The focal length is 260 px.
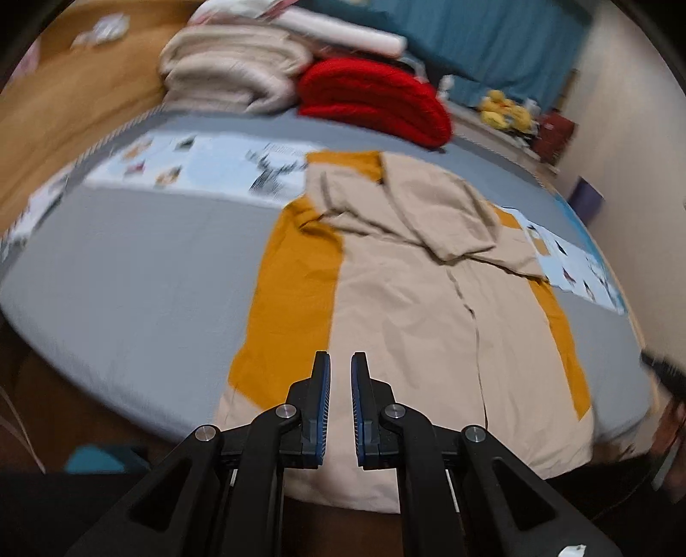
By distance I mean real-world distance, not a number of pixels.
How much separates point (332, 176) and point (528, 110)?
1847 millimetres

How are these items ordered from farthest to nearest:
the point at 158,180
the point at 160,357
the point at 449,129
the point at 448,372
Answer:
the point at 449,129 > the point at 158,180 > the point at 448,372 > the point at 160,357

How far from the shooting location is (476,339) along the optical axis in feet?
1.103

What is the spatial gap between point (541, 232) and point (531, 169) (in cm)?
88.6

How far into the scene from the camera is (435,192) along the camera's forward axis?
47.9 cm

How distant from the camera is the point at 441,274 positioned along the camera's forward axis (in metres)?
0.403

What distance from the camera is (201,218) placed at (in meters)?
0.379

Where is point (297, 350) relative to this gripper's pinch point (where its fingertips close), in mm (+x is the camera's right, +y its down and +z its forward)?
(-46, 29, 143)

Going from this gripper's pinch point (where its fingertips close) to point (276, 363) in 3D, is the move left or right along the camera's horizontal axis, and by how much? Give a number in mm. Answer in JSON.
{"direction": "left", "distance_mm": 66}

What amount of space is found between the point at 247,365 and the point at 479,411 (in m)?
0.278

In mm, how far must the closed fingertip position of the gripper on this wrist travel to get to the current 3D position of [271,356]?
151

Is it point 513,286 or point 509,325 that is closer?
point 509,325

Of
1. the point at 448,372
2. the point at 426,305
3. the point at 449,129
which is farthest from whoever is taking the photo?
the point at 449,129

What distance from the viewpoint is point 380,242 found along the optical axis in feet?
1.353

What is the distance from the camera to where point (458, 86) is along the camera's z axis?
4.413 feet

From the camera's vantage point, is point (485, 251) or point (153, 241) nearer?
point (153, 241)

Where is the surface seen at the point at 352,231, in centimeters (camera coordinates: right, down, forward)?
(1.8, -9.7, 41.4)

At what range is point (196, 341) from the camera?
0.263 meters

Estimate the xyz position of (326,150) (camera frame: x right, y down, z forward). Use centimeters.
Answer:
(-3.9, -37.6, 62.6)

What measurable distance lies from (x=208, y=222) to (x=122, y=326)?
214mm

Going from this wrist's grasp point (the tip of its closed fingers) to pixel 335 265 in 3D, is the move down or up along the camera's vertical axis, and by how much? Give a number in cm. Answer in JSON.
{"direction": "up", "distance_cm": 7.1}

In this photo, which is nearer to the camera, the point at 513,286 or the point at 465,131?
the point at 513,286

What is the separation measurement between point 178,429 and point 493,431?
0.365 metres

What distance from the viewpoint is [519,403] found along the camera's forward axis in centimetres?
28.5

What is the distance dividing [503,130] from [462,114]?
0.303 metres

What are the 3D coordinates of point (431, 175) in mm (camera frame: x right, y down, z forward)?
(192, -248, 498)

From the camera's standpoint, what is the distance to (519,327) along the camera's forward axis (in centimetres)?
37.5
